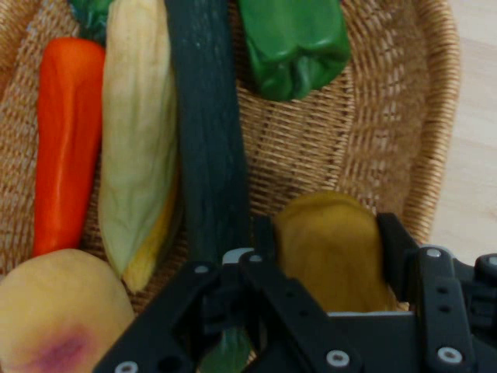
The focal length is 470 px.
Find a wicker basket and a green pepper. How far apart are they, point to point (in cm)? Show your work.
Wicker basket: pixel (368, 137), depth ≈ 31.0 cm
Green pepper: pixel (297, 39), depth ≈ 27.6 cm
Gap across the image ≈ 7.4 cm
Depth gap = 31.0 - 27.6 = 3.4 cm
Straight-line distance = √(gap across the image² + depth gap²) = √(7.4² + 3.4²) = 8.1 cm
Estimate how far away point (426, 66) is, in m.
0.275
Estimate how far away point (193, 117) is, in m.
0.262
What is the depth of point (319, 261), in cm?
17.0
